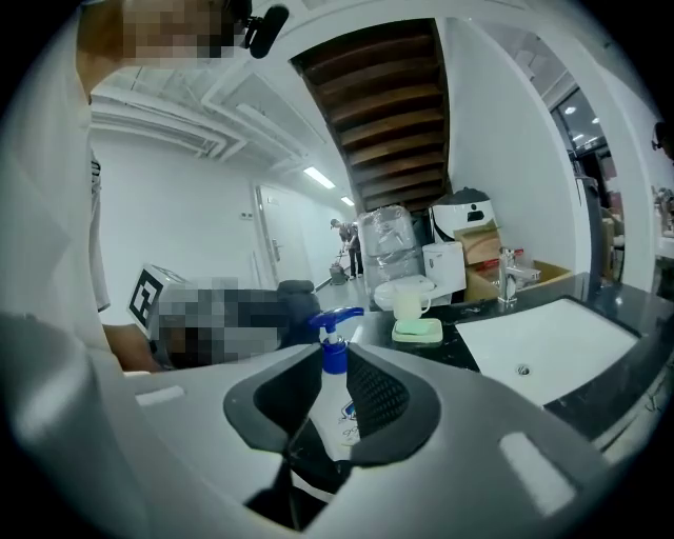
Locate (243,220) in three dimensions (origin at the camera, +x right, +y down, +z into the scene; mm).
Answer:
(-1160, -586, 1841)

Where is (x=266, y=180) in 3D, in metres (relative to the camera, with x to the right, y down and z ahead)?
(-1.094, -1.391, 2.292)

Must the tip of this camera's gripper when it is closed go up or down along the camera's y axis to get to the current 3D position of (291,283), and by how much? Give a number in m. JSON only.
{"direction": "up", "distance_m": 0.033}

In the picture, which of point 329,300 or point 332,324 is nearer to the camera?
point 332,324

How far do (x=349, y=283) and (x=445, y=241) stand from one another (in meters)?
2.270

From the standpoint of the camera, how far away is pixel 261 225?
2.119 metres

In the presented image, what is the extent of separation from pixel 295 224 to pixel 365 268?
1.857 m

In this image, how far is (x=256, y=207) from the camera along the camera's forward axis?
2.058m

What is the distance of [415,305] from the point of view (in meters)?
0.429

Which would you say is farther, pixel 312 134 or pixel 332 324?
pixel 312 134

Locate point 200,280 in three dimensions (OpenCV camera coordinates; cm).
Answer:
(-129.0, 13.9, 127.0)

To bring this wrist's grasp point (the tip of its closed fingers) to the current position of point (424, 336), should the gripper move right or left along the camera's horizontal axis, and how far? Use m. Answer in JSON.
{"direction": "right", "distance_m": 0.222}

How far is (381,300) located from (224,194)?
2066mm

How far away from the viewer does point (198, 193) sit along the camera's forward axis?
4.269 feet

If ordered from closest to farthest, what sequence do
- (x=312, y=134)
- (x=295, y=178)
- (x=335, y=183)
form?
1. (x=312, y=134)
2. (x=295, y=178)
3. (x=335, y=183)

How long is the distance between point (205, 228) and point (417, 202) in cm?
282.6

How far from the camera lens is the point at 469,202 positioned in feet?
3.353

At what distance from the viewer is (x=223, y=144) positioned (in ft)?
4.234

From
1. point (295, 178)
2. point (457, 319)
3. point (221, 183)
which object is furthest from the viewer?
point (295, 178)

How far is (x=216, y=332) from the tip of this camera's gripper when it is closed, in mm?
105

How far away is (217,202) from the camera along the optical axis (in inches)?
59.73

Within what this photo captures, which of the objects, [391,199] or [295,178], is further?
[295,178]

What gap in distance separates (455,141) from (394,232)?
1385 millimetres

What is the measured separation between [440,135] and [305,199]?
277.3 centimetres

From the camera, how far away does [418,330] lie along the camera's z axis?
1.171 ft

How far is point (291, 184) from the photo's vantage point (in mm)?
2908

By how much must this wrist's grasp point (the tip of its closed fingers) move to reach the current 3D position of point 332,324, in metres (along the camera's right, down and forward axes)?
(0.005, -0.003, 0.025)
